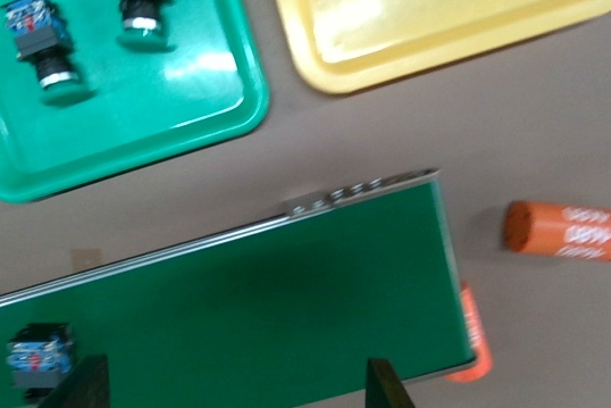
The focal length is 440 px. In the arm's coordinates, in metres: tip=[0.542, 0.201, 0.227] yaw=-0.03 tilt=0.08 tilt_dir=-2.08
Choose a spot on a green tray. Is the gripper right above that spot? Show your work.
Green tray: pixel (233, 103)
Going straight down, the gripper lands at: (261, 249)
Error right in the image ≈ -0.025 m
Error up in the image ≈ 0.108 m
Image right, in the arm's axes = (cos(yaw), sin(yaw)) = (cos(-0.03), sin(-0.03)) = (1.000, -0.030)
Image up, in the arm's axes = (-sin(yaw), cos(yaw)) = (0.030, 1.000)
Move = error right · image right + error up · image up = -0.025 · (1.000, -0.030) + 0.108 · (0.030, 1.000) = (-0.022, 0.109) m
Target = tip + move = (0.542, 0.201) + (-0.022, 0.109) = (0.520, 0.310) m
Length of the move = √((-0.022)² + 0.109²) = 0.111 m
Lined up (within 0.02 m)? 0.111 ≥ 0.02, so no
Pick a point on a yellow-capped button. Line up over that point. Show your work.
Yellow-capped button: pixel (40, 352)
Going straight down, the gripper lands at: (261, 249)
Error right in the image ≈ -0.168 m
Error up in the image ≈ -0.075 m
Image right, in the arm's axes = (cos(yaw), sin(yaw)) = (cos(-0.03), sin(-0.03)) = (1.000, -0.030)
Image up, in the arm's axes = (-sin(yaw), cos(yaw)) = (0.030, 1.000)
Move = error right · image right + error up · image up = -0.168 · (1.000, -0.030) + (-0.075) · (0.030, 1.000) = (-0.170, -0.070) m
Target = tip + move = (0.542, 0.201) + (-0.170, -0.070) = (0.372, 0.131) m
Length of the move = √((-0.170)² + (-0.070)²) = 0.184 m
Lined up before moving (within 0.02 m)? 0.184 ≥ 0.02, so no
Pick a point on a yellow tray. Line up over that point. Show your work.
Yellow tray: pixel (450, 15)
Going straight down, the gripper lands at: (261, 249)
Error right in the image ≈ 0.152 m
Error up in the image ≈ 0.176 m
Image right, in the arm's axes = (cos(yaw), sin(yaw)) = (cos(-0.03), sin(-0.03)) = (1.000, -0.030)
Image up, in the arm's axes = (-sin(yaw), cos(yaw)) = (0.030, 1.000)
Move = error right · image right + error up · image up = 0.152 · (1.000, -0.030) + 0.176 · (0.030, 1.000) = (0.157, 0.171) m
Target = tip + move = (0.542, 0.201) + (0.157, 0.171) = (0.699, 0.372) m
Length of the move = √(0.157² + 0.171²) = 0.232 m
Lined up before moving (within 0.02 m)? 0.232 ≥ 0.02, so no
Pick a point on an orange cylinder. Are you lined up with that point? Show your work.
Orange cylinder: pixel (563, 230)
Going straight down, the gripper lands at: (261, 249)
Error right in the image ≈ 0.239 m
Error up in the image ≈ 0.005 m
Image right, in the arm's axes = (cos(yaw), sin(yaw)) = (cos(-0.03), sin(-0.03)) = (1.000, -0.030)
Image up, in the arm's axes = (-sin(yaw), cos(yaw)) = (0.030, 1.000)
Move = error right · image right + error up · image up = 0.239 · (1.000, -0.030) + 0.005 · (0.030, 1.000) = (0.239, -0.002) m
Target = tip + move = (0.542, 0.201) + (0.239, -0.002) = (0.781, 0.199) m
Length of the move = √(0.239² + (-0.002)²) = 0.239 m
Lined up (within 0.02 m)? 0.239 ≥ 0.02, so no
